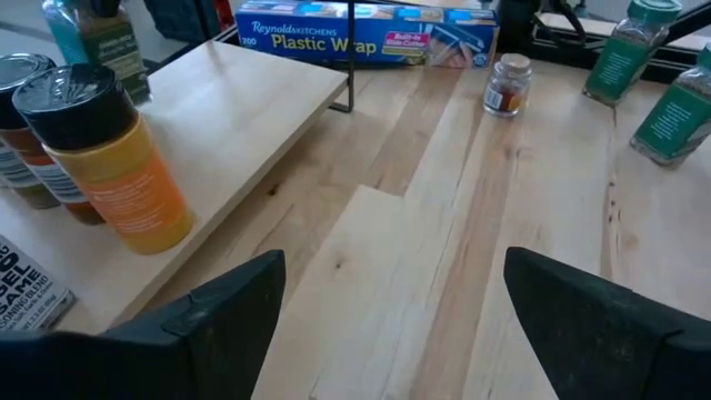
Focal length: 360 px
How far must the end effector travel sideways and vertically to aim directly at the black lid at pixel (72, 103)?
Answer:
left by 5.4 inches, then up by 1.7 inches
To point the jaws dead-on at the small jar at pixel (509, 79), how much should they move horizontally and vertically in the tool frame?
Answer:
right by 6.0 inches, then up by 1.9 inches
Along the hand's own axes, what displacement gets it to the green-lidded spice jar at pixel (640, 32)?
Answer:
right by 11.1 inches, then up by 3.7 inches, then forward by 12.3 inches
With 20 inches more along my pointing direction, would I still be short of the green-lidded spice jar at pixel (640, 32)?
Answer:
no
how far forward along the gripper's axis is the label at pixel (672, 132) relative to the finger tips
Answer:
9.6 inches
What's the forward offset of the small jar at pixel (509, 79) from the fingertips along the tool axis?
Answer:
12.3 inches
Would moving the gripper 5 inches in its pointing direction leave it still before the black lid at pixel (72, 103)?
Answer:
no
